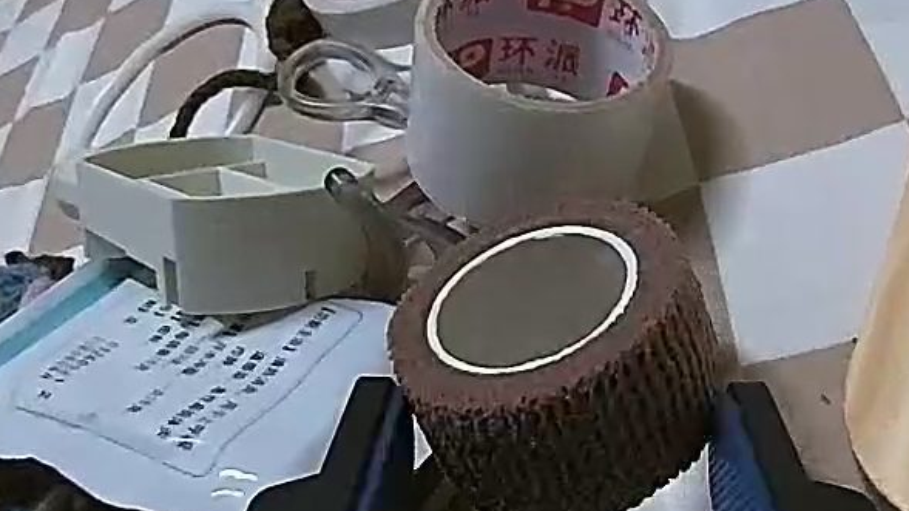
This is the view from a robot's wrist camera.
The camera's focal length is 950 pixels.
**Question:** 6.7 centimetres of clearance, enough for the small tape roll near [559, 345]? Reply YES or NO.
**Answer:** YES

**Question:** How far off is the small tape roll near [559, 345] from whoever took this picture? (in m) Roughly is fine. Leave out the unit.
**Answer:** 0.11

